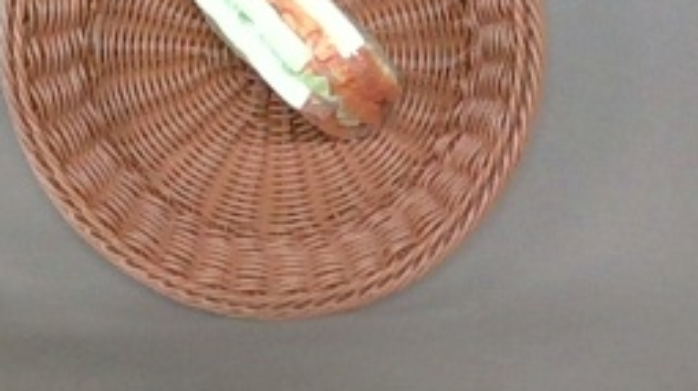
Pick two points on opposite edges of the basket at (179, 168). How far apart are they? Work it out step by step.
Real span ≈ 29.0 cm
Edges: (1, 35), (543, 35)
Span in the image = 543 − 1 = 542 px
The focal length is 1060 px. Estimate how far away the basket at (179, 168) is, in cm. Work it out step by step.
Depth = focal length × real span / span in the image = 1060 × 29.0 / 542 = 56.7 cm
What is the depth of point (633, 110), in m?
0.64
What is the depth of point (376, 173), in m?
0.63
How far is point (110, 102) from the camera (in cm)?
61.8
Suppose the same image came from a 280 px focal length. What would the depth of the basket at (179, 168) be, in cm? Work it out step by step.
Depth = focal length × real span / span in the image = 280 × 29.0 / 542 = 15.0 cm
